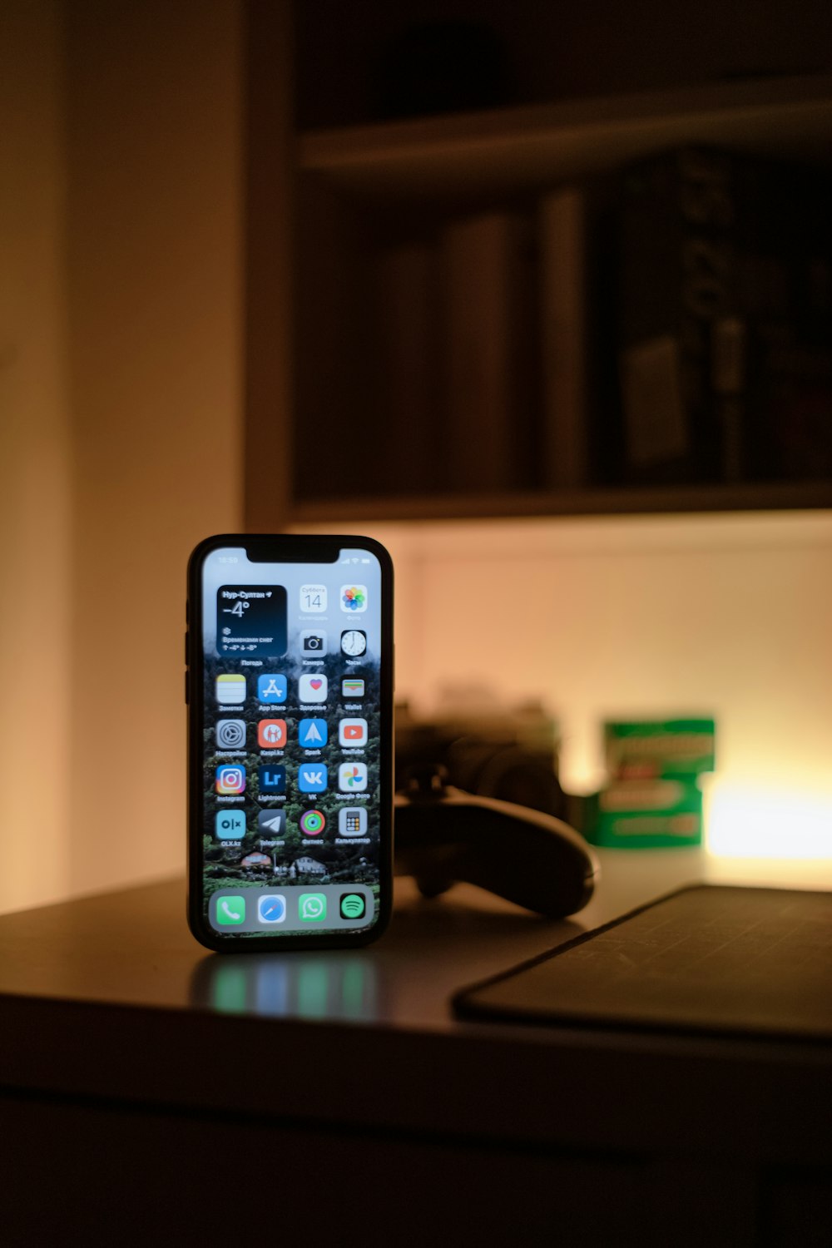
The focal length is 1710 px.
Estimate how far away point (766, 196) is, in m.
0.88
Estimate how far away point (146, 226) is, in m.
0.91
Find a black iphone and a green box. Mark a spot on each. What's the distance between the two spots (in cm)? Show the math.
Black iphone: pixel (291, 740), depth: about 64.2 cm
Green box: pixel (646, 814), depth: about 90.7 cm
Difference in the image plane: about 17.9 cm
Depth difference = 90.7 - 64.2 = 26.5 cm
Straight-line distance = sqrt(difference in the image plane^2 + depth difference^2) = sqrt(17.9^2 + 26.5^2) = 32.0 cm
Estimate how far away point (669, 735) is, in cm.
93.1
